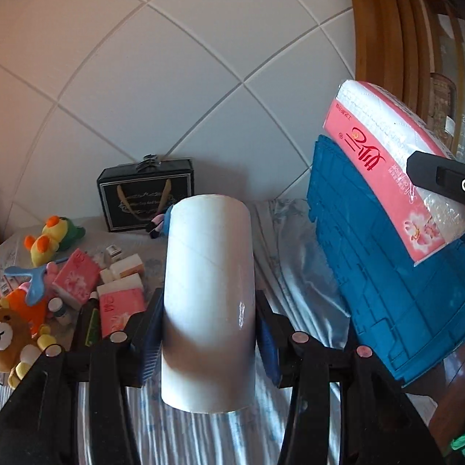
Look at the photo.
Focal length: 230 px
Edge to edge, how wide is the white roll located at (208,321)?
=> around 4.1cm
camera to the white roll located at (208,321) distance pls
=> around 8.8cm
